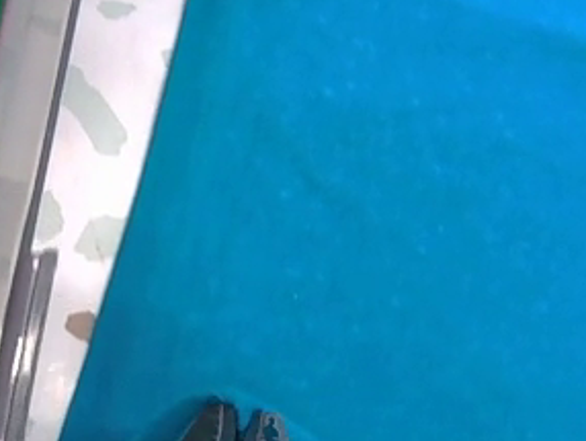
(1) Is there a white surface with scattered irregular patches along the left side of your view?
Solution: Yes, a white surface with irregular patches runs along the left side.
(2) Measured from the camera, is the spot at pixel <539, 146> farther than the spot at pixel <230, 427>? Return a boolean.
Solution: true
(3) How far is it from the spot at pixel <72, 117> over to the spot at pixel <539, 146> in centimeters? Answer in a sentence.
Solution: The direct distance between the spot at pixel <72, 117> and the spot at pixel <539, 146> works out to 15.4 centimeters.
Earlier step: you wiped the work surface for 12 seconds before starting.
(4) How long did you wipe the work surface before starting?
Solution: 12 seconds
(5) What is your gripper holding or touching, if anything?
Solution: The gripper's tips are at the bottom edge against the blue material, but I can't tell whether they are gripping it.
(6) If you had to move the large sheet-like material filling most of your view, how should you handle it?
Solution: Pinch an edge and lift slowly.
